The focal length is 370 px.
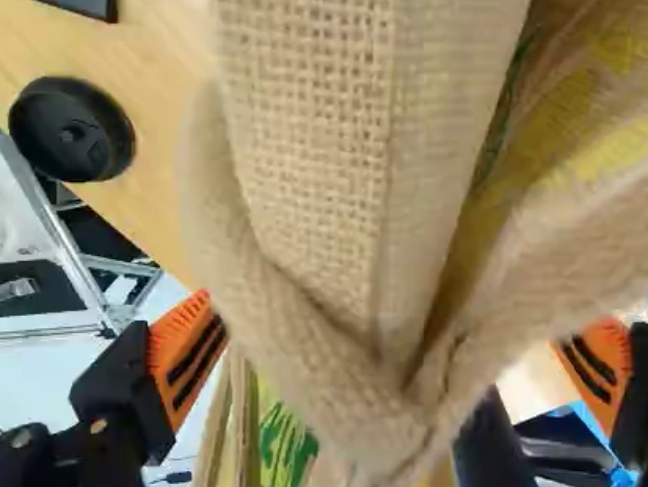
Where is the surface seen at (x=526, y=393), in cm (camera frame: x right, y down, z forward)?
(28.3, 21.1, 51.0)

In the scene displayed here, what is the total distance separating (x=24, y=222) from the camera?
57.4 centimetres

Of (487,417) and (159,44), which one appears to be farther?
(487,417)

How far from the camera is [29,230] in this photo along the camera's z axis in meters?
0.582

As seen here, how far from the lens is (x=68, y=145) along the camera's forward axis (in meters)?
0.353

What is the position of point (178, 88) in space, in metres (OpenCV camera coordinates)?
(-0.119, -0.129, 0.326)

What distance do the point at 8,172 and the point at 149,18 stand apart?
36.0 centimetres

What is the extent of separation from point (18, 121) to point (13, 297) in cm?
48.3

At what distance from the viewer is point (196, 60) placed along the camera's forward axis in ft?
1.020

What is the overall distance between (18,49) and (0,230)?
0.344m

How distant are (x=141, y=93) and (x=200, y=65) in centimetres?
5.6

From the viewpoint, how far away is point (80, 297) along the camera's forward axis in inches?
27.14

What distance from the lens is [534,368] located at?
0.491 metres

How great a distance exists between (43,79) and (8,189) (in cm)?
29.0

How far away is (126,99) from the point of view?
1.099 feet

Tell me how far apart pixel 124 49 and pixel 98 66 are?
28 millimetres

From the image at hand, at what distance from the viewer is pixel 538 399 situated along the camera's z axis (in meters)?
0.512

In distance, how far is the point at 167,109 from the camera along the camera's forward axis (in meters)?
0.337

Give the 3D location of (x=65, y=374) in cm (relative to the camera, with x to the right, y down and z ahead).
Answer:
(-97.4, 49.2, 167.6)
